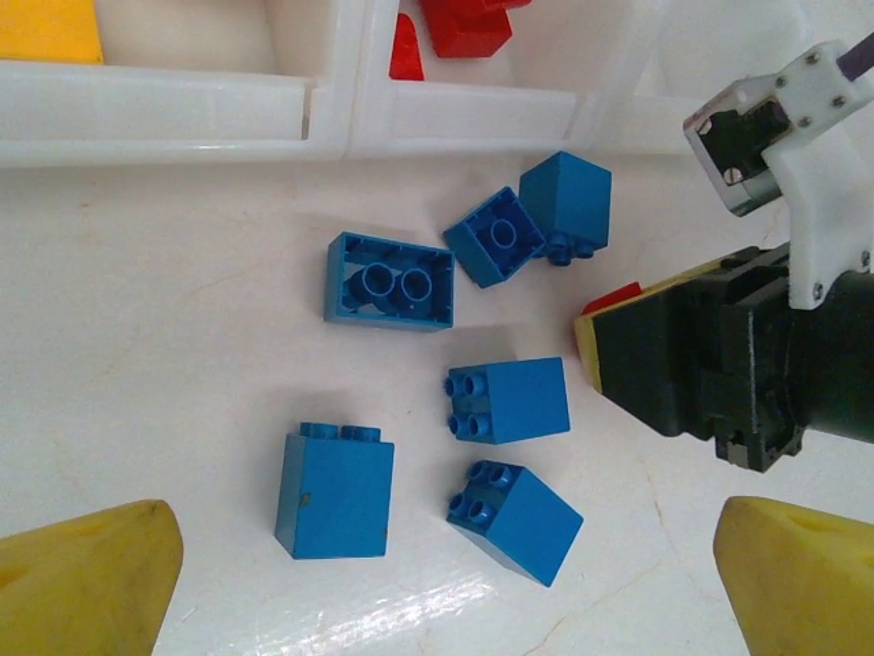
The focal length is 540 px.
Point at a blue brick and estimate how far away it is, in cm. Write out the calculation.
Pixel: (384, 283)
Endpoints: (327, 276), (452, 289)
Size in pixels = sqrt((452 - 327)**2 + (289 - 276)**2) = 126 px
Physical size ~ 5.0 cm
Distance = focal length * physical size / size in pixels = 540 * 5.0 / 126 = 21.4 cm
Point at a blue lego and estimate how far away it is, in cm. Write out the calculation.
Pixel: (499, 238)
Endpoints: (462, 266), (529, 216)
Size in pixels = sqrt((529 - 462)**2 + (266 - 216)**2) = 84 px
Physical size ~ 3.7 cm
Distance = focal length * physical size / size in pixels = 540 * 3.7 / 84 = 23.8 cm
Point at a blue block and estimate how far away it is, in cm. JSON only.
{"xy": [335, 492], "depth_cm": 17.7}
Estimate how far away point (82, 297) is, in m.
0.18
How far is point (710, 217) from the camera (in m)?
0.34
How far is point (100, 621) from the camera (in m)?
0.07
